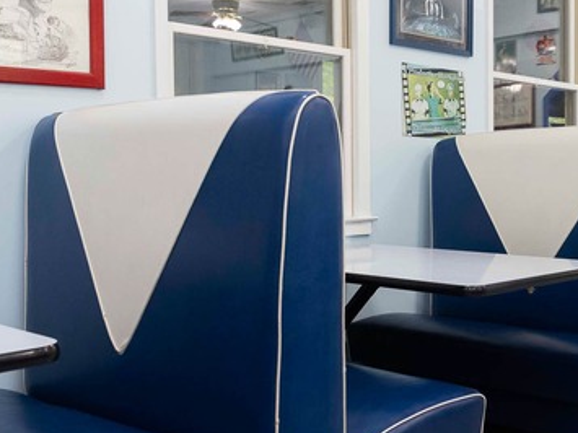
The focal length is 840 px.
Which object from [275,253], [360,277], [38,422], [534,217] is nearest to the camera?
[275,253]

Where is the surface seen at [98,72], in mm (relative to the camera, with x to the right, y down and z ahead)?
(-600, -463, 2853)

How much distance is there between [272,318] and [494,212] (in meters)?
1.87

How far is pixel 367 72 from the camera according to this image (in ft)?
11.8

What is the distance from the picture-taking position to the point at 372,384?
7.28ft

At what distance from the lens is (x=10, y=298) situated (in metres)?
2.69

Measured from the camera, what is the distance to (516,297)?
3152 millimetres

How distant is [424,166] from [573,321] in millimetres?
1154

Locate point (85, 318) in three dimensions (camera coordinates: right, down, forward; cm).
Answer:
(-50, 25, 221)

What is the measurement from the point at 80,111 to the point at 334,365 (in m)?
1.09

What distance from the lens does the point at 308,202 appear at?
5.71 ft

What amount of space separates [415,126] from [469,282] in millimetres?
1786

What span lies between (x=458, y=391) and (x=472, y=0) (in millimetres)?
2465

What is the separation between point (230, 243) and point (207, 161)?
7.9 inches

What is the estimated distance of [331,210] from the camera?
5.85ft

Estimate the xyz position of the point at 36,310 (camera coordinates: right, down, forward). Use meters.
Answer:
(-0.68, 0.26, 2.46)

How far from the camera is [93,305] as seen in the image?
7.15 ft

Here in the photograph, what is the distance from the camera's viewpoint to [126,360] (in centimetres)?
204

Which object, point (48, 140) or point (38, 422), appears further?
point (48, 140)

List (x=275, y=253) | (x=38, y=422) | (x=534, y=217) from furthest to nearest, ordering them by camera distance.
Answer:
(x=534, y=217), (x=38, y=422), (x=275, y=253)

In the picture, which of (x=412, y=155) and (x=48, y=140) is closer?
(x=48, y=140)

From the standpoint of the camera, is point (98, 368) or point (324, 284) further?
point (98, 368)

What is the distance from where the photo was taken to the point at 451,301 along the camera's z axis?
3474 millimetres
